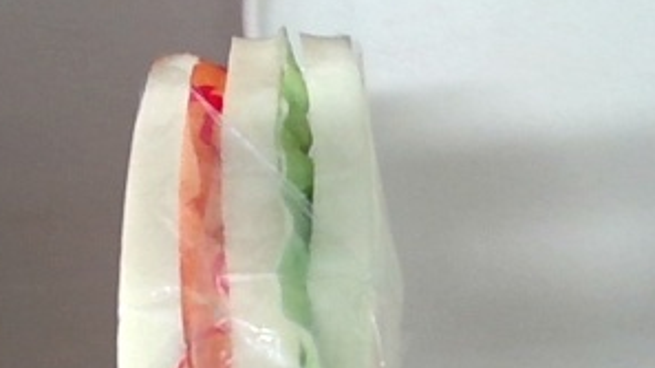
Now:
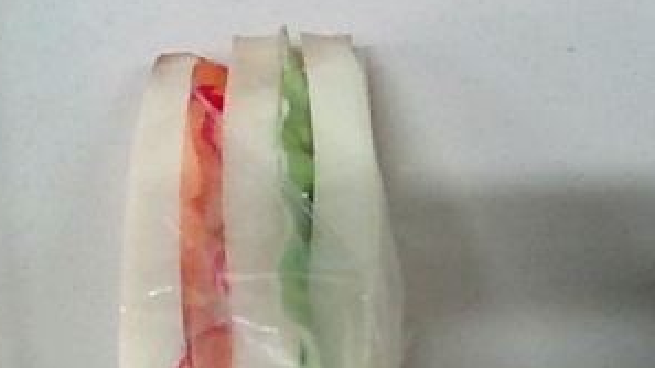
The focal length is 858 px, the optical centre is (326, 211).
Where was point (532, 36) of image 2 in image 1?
out of view
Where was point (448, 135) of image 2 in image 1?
[603, 124]
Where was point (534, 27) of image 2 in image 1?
out of view
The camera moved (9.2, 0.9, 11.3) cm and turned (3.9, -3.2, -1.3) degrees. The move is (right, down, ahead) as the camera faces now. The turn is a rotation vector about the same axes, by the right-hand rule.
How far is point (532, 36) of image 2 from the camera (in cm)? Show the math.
Match in image 1: out of view, so can't triangulate
Estimated depth ≈ 19.3 cm
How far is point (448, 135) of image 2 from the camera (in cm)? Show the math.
Match in image 1: (603, 124)
Lens distortion: small
Corrected for the turn = (603, 124) rotated by (-3.9, 3.2, 1.3) degrees = (657, 188)
Shift in x = 657 − 448 = 209 px
Pixels from centre = 657 − 326 = 331 px
Depth = (focal length × move right − pixels from centre × move ahead) ÷ shift = (858 × 9.2 − 331 × 11.3) ÷ 209 = (7893.6 − 3740.3) ÷ 209 = 4153.3 ÷ 209 = 19.9 cm
